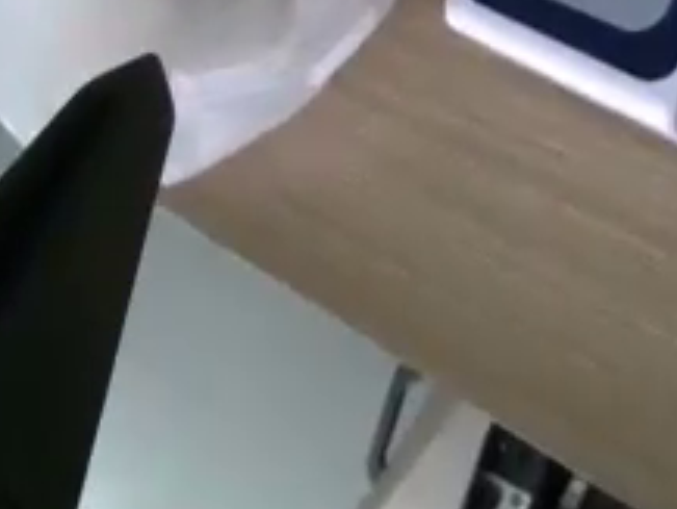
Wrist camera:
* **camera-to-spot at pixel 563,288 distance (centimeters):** 34.0
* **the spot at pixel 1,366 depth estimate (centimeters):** 8.8
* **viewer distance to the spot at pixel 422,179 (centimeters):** 37.6
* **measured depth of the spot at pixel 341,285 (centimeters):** 39.6
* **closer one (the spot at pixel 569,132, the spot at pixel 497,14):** spot at pixel 497,14
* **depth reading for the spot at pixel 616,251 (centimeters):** 32.8
